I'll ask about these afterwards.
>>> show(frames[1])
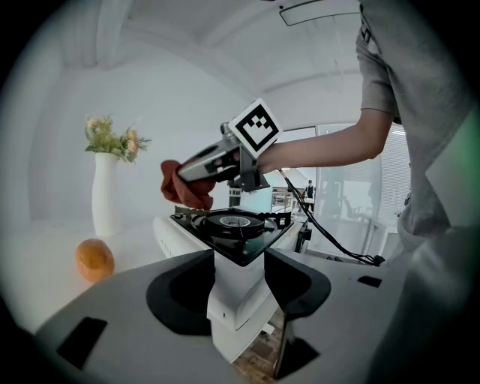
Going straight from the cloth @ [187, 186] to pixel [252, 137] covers 14.4 centimeters.
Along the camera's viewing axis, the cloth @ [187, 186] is 20.3 centimeters out.
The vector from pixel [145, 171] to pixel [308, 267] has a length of 109.2 centimeters.
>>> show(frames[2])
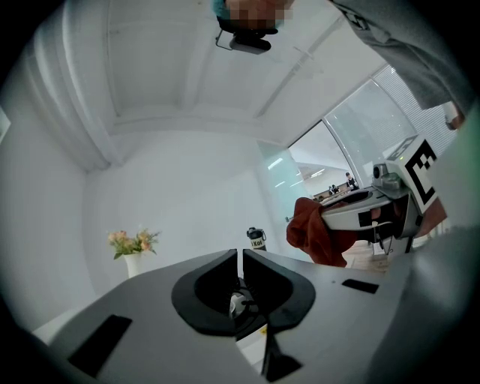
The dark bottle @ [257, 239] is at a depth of 61.9 centimeters.
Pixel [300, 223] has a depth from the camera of 17.3 centimeters.
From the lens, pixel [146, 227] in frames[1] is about 78.6 centimeters away.
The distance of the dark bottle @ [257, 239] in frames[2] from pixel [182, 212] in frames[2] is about 80.1 centimeters.
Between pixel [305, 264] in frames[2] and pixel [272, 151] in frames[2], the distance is 215.0 centimeters.
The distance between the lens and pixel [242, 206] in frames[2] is 135.6 centimeters.
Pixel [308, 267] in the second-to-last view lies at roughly 6.1 centimeters from the camera.
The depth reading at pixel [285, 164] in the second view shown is 200.7 centimeters.
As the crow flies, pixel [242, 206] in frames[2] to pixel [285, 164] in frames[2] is 127.4 centimeters.
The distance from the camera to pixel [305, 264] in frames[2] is 6.5 centimeters.
